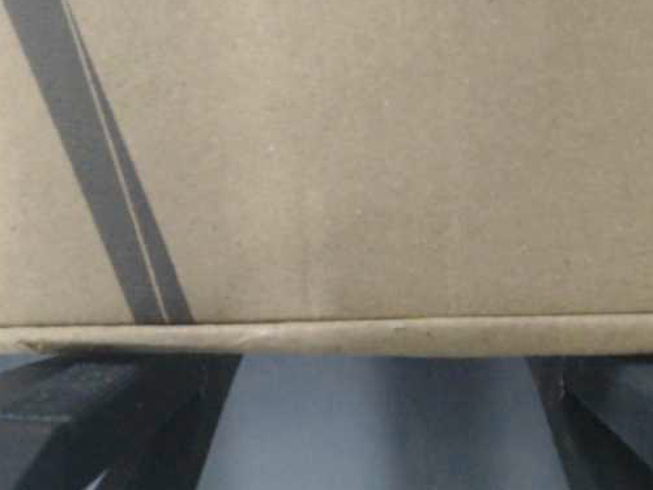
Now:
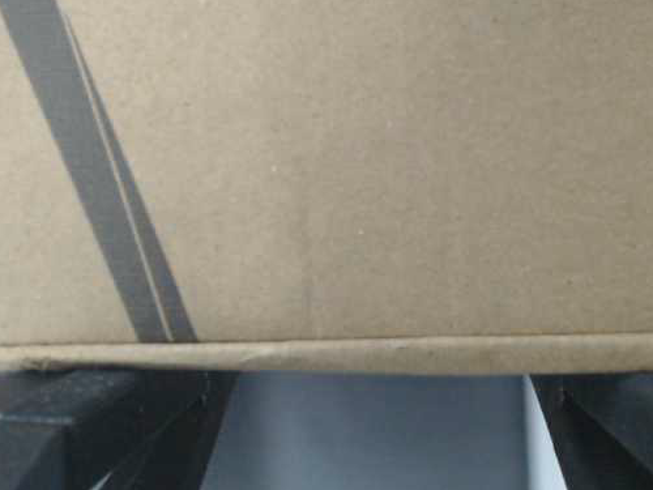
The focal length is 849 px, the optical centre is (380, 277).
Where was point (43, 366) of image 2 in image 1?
moved
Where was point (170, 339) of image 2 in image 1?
moved
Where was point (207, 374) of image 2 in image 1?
on the gripper
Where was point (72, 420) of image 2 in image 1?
on the gripper
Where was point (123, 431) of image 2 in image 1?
on the gripper
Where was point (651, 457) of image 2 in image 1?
on the gripper
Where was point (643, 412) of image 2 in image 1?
on the gripper
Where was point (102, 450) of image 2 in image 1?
on the gripper
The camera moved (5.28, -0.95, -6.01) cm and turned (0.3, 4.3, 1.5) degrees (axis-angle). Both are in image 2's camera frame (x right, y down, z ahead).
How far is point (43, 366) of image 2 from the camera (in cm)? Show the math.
Match in image 1: it moved, so can't triangulate
Depth ≈ 10.4 cm
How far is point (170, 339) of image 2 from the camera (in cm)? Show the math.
Match in image 1: it moved, so can't triangulate
Depth ≈ 10.3 cm
